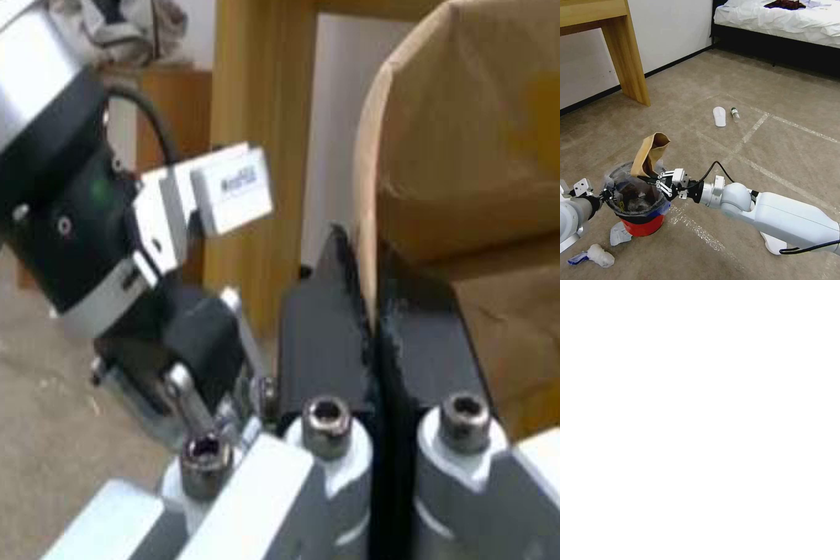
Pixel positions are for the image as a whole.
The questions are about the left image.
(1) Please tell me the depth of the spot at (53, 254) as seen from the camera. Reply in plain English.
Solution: The camera's distance to the spot at (53, 254) comes out to 0.7 feet.
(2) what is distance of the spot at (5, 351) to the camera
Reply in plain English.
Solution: The camera's distance to the spot at (5, 351) comes out to 4.1 feet.
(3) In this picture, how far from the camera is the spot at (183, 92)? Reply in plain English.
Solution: In camera coordinates, the spot at (183, 92) has a depth of 4.5 feet.
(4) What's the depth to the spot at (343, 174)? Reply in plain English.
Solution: The photo places the spot at (343, 174) at a depth of 5.2 feet.
